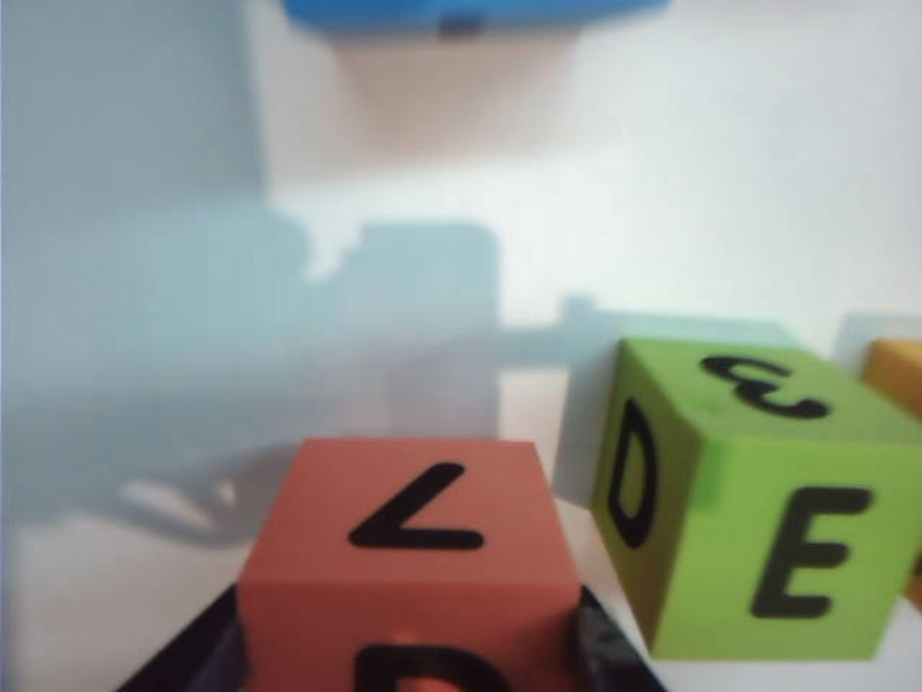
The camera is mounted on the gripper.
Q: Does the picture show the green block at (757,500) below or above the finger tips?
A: Above
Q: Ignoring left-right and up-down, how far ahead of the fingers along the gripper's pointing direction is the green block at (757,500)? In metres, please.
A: 0.027 m
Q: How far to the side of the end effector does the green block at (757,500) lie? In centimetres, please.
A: Right: 6.1 cm
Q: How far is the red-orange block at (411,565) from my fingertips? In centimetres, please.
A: 0.8 cm
